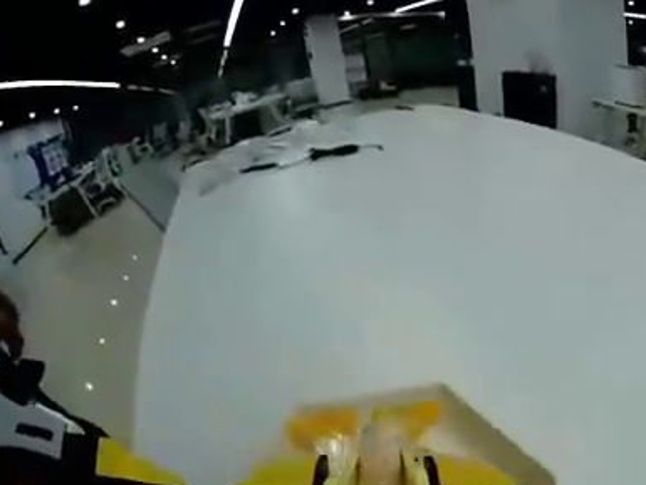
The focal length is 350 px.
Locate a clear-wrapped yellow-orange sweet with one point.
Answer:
(371,470)

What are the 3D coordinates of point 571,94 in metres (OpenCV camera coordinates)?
(1.693, -1.163, 1.941)

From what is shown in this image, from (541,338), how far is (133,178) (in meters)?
1.013

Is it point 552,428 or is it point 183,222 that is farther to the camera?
point 183,222

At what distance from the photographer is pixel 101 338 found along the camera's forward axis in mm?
2116

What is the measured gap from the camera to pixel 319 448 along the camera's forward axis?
0.219 metres

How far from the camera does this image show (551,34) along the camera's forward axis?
1820 millimetres

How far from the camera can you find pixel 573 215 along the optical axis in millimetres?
471

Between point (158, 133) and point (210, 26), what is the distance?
195.4 centimetres

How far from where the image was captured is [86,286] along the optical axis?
295.4cm

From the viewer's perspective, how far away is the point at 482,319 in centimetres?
33.0

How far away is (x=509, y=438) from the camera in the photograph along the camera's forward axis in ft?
0.597

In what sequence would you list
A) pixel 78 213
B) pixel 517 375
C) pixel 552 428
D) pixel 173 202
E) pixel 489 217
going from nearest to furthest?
1. pixel 552 428
2. pixel 517 375
3. pixel 489 217
4. pixel 173 202
5. pixel 78 213

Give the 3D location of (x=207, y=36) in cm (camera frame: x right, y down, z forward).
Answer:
(-200.7, -345.4, 495.1)

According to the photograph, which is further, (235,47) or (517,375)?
(235,47)

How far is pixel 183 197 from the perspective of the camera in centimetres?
102.0

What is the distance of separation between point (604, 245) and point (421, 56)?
17.876 feet

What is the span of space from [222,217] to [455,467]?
74.3cm
